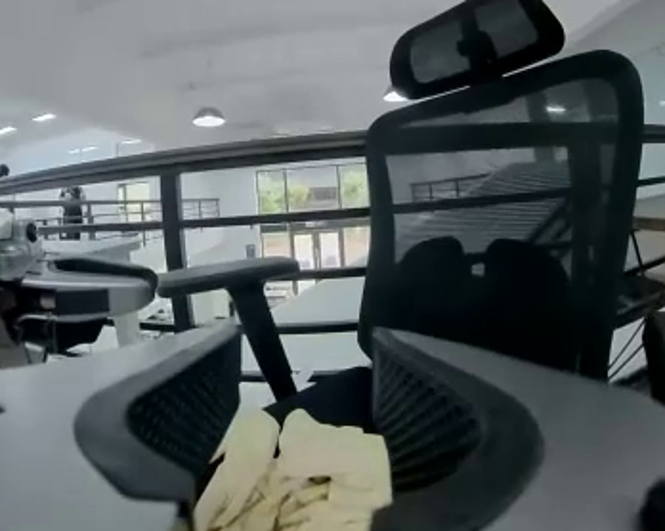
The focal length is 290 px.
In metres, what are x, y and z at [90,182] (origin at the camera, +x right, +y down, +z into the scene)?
(-0.861, -0.250, 0.787)

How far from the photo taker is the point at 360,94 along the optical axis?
20.491 ft

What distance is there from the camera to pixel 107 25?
8.069 ft

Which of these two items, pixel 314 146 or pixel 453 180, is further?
pixel 314 146

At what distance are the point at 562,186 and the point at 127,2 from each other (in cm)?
479.9

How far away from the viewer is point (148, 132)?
436.6 centimetres

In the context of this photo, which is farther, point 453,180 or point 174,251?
point 174,251

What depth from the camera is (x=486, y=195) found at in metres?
0.445

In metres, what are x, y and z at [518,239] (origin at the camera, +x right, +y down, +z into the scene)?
(0.285, -0.027, 0.407)

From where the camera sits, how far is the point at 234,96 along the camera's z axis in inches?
214.12

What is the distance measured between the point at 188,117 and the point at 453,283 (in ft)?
22.983

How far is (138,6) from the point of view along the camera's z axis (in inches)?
90.13

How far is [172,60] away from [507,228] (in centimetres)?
571.3

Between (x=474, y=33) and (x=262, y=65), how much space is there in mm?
5476

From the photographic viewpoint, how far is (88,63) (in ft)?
8.400

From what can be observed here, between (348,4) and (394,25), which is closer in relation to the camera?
(348,4)

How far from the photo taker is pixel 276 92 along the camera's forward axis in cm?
551.9
